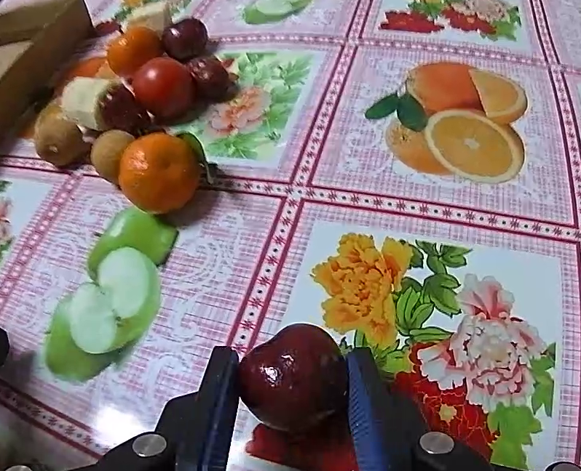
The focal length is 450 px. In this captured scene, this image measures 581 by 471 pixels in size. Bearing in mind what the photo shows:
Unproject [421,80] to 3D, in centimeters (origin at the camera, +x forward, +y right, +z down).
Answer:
(22.3, 7.0, -8.3)

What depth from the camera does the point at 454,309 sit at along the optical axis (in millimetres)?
149

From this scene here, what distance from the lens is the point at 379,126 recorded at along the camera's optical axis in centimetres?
20.7

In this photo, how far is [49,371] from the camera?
6.17 inches

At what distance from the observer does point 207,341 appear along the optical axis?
0.156 meters

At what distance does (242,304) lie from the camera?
164mm

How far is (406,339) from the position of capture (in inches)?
5.72

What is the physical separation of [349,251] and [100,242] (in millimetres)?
112

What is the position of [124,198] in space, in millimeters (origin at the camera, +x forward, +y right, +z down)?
(207, -81, -18)

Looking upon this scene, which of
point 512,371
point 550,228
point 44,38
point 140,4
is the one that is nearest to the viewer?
point 512,371

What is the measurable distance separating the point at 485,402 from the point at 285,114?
16.2cm

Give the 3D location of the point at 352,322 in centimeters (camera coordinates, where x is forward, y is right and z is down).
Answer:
(15.2, 2.2, 3.0)

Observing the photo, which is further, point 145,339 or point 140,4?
point 140,4

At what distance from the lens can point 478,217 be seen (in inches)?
6.66

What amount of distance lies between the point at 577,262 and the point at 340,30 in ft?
0.651

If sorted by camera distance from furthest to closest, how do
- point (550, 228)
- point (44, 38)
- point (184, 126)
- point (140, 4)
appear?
point (140, 4)
point (44, 38)
point (184, 126)
point (550, 228)

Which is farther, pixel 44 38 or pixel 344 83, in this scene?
pixel 44 38

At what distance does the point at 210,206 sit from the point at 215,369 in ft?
0.338

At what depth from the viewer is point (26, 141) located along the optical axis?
10.00 inches

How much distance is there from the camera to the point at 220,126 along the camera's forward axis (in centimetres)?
22.5

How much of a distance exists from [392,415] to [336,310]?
0.073 meters

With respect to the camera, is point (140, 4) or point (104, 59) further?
point (140, 4)

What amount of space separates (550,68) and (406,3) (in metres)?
0.110
